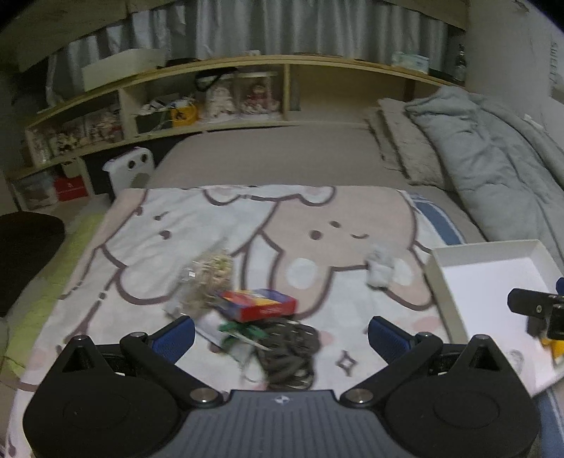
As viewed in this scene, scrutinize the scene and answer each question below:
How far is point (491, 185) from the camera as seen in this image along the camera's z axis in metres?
0.500

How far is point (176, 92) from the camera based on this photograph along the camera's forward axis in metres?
1.023

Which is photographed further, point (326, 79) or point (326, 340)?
point (326, 79)

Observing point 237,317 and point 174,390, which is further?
point 237,317

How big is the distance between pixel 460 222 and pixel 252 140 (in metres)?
0.718

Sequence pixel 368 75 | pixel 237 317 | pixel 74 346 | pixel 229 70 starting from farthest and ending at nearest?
pixel 368 75, pixel 229 70, pixel 237 317, pixel 74 346

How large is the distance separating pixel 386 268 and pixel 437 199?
1.402 ft

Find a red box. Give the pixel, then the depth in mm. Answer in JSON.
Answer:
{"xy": [259, 305], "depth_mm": 297}

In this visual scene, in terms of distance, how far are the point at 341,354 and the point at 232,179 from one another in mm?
517

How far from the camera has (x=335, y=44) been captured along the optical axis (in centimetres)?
95.1

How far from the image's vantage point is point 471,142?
55.8cm

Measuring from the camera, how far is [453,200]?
650 mm

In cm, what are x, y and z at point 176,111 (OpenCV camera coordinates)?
(-45.8, -62.9, 94.7)

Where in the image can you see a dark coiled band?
(289,352)

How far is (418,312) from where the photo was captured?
0.351 meters

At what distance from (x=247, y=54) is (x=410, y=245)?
940 millimetres

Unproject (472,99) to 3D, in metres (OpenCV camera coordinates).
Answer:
(0.709, -0.589, 0.650)

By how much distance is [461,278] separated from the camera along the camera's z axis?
14.86 inches

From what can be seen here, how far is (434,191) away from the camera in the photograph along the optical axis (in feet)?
2.230
